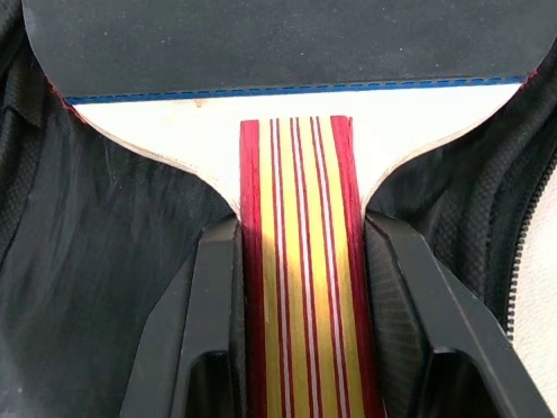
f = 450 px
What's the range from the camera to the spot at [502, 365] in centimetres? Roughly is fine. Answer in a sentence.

By my estimate, the spot at [502, 365] is 6cm from the camera.

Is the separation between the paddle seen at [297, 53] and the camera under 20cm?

yes

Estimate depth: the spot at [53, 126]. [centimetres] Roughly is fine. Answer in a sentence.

In this image, the depth of the spot at [53, 126] is roughly 12cm.

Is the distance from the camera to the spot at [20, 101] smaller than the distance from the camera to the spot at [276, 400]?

no

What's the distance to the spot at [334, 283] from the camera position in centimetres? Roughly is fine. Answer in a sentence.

The spot at [334, 283] lies at roughly 8cm from the camera.

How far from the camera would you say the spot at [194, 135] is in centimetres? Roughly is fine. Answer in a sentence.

The spot at [194, 135] sits 10cm from the camera.

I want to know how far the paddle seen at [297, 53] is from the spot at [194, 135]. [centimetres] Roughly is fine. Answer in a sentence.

The segment joining the paddle seen at [297, 53] and the spot at [194, 135] has a length of 3cm.

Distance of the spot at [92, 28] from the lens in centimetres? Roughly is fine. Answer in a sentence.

Measured from the camera, the spot at [92, 28] is 11cm away.

